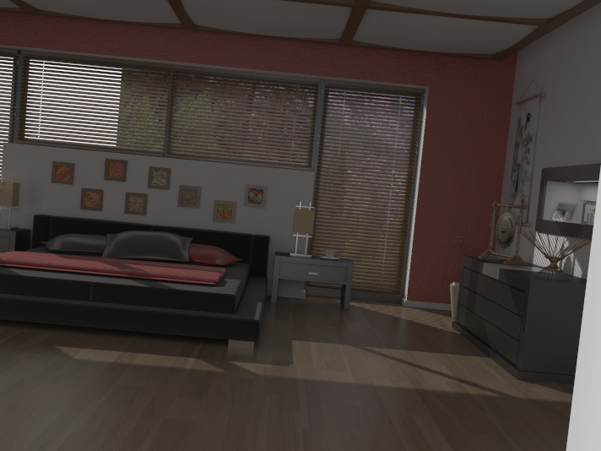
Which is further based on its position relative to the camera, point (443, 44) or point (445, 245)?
point (445, 245)

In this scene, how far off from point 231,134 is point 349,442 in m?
4.71

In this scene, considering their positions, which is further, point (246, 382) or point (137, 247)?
point (137, 247)

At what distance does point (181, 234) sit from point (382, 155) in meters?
2.09

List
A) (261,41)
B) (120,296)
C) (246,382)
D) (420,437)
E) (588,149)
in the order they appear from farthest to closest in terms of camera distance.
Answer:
1. (261,41)
2. (588,149)
3. (120,296)
4. (246,382)
5. (420,437)

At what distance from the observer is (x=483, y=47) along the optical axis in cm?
634

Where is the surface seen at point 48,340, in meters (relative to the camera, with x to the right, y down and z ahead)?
(-1.47, 0.67, 4.34)

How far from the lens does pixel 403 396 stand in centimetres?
384

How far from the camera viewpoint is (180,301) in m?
4.74

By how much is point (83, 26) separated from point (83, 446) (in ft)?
17.0

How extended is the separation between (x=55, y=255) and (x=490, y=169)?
4028mm

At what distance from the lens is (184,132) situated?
23.8 feet

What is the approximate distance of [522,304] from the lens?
459cm

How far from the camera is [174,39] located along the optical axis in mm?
7030

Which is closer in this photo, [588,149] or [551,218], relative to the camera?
[588,149]

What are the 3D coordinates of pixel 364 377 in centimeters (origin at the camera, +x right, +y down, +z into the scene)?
(36, 85, 416)

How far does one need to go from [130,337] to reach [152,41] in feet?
11.2

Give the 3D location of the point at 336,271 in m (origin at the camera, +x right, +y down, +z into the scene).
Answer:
(0.32, 0.41, 6.63)

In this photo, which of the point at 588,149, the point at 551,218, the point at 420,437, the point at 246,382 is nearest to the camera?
the point at 420,437

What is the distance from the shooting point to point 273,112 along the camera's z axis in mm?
7320

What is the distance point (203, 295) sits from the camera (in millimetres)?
4744

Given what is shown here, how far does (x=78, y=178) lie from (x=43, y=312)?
2.64 m

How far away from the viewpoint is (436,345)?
5356mm
